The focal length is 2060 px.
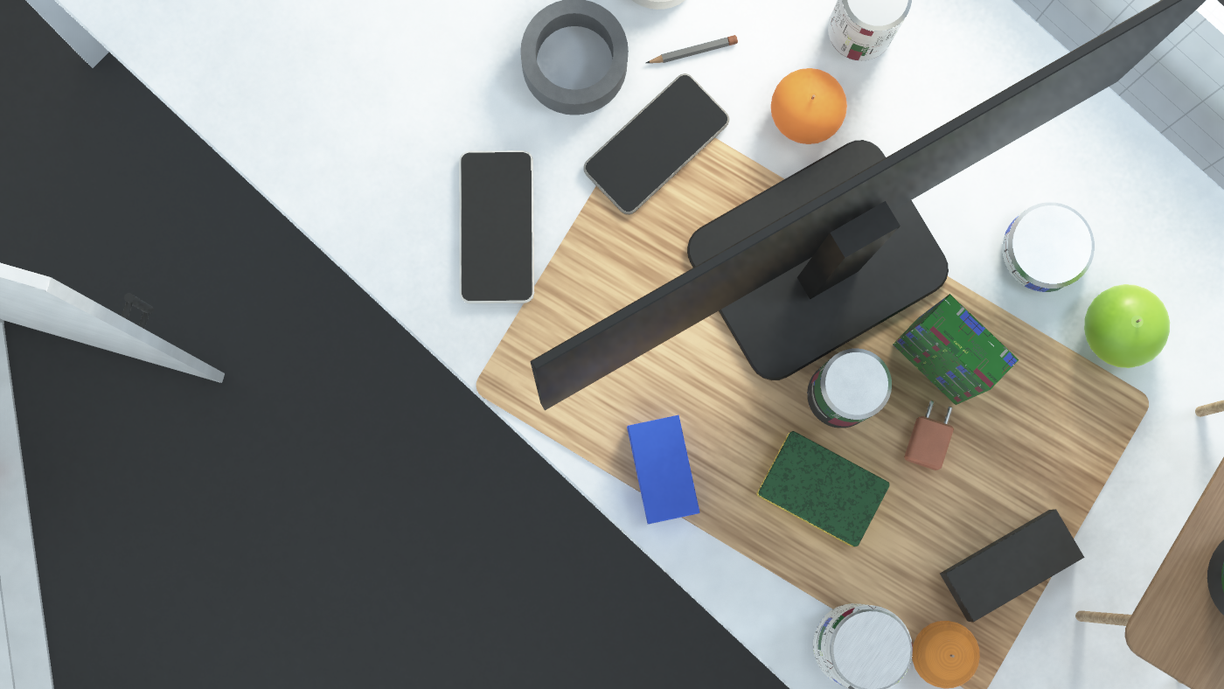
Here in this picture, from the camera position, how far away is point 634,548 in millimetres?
2884

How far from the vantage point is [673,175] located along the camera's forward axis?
203.5 centimetres

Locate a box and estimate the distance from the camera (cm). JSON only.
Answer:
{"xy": [955, 351], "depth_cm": 185.1}

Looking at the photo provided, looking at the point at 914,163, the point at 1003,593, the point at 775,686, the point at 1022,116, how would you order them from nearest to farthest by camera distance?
the point at 914,163
the point at 1022,116
the point at 1003,593
the point at 775,686

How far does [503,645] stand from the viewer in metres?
2.87

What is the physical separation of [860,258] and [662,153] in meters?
0.27

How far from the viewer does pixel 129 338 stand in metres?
2.39

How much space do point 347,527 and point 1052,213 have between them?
1242 mm

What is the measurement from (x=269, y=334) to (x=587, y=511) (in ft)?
1.68

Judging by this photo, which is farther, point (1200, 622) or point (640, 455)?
point (640, 455)

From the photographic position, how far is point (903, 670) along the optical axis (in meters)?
1.87

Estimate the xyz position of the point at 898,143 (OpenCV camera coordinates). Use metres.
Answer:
(0.285, -0.199, 2.051)

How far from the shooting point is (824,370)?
1904mm

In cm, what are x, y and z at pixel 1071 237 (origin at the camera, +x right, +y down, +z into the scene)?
(44.7, -10.4, 200.8)

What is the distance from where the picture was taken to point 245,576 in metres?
2.87

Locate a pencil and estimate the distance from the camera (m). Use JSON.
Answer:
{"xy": [695, 50], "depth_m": 2.050}

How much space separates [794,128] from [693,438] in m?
0.32

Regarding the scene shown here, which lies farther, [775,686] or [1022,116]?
[775,686]

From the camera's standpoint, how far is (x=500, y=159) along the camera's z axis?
6.669 ft
